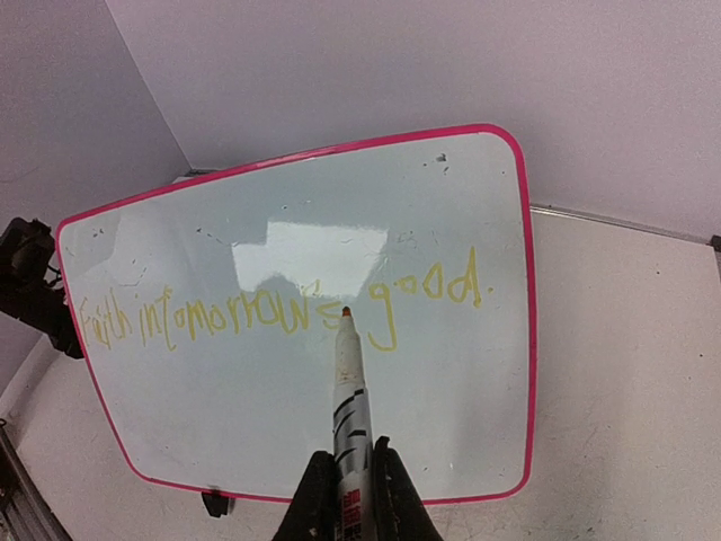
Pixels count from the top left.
Q1. The surface at (487,475) is less than 0.18 metres from camera, true?
A1. No.

Q2. How far back from the lens is the surface at (277,338)?
A2. 0.279 metres.

Q3. depth of the surface at (493,104)
A3. 0.470 metres.

Q4. Distance of the surface at (646,364) from the lens?
A4. 0.336 metres.

